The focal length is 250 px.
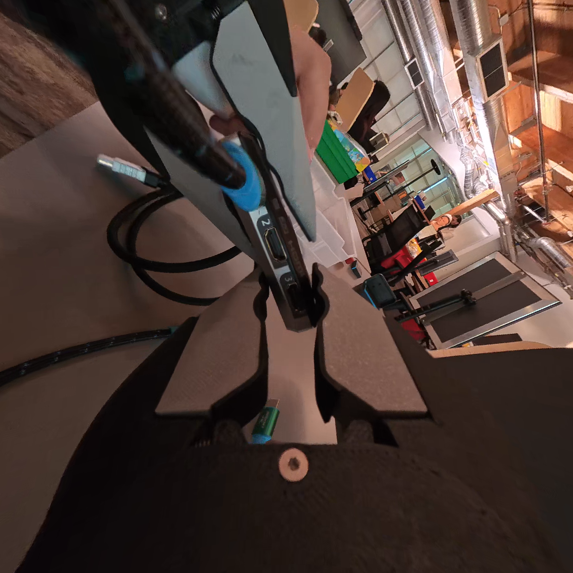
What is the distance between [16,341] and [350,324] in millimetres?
177

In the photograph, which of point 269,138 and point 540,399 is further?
point 540,399

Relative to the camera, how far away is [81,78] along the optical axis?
4.364 ft

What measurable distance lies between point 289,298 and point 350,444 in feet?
0.236

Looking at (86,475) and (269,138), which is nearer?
(86,475)

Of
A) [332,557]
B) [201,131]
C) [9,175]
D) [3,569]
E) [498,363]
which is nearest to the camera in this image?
[332,557]

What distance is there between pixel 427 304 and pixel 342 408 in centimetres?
91.7

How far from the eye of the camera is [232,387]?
6.9 centimetres

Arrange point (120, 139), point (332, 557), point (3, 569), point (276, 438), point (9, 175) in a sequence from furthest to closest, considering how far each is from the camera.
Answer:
point (120, 139)
point (276, 438)
point (9, 175)
point (3, 569)
point (332, 557)

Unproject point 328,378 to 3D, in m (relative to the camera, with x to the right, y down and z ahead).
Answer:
(0.012, 0.026, 0.071)

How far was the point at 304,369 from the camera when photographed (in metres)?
0.332

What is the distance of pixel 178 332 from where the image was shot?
88mm

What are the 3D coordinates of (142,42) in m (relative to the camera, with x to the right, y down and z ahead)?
(-0.027, -0.046, 0.050)

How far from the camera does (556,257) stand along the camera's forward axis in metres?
4.574

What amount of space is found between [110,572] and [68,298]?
0.583 ft

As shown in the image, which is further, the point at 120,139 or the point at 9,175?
the point at 120,139

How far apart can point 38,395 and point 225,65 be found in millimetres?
188

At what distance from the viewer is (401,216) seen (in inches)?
106.00

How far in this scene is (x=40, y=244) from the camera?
0.170 metres

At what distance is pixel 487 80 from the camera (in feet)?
11.985

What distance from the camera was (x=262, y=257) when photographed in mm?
116

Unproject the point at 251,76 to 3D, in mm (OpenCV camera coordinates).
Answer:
(-15, -91, 114)

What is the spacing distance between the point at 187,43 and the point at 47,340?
0.174m
